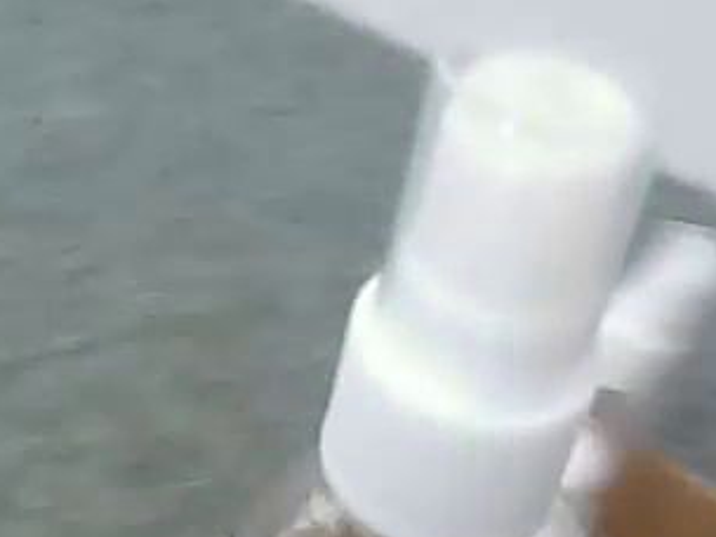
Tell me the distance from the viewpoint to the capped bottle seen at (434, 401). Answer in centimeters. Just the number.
9.1

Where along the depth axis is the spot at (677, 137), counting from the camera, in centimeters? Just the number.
52.1

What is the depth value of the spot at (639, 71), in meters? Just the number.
0.506

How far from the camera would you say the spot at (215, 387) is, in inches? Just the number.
14.3

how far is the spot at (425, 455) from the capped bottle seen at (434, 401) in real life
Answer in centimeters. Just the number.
0.6

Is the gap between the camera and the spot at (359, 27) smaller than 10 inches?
no

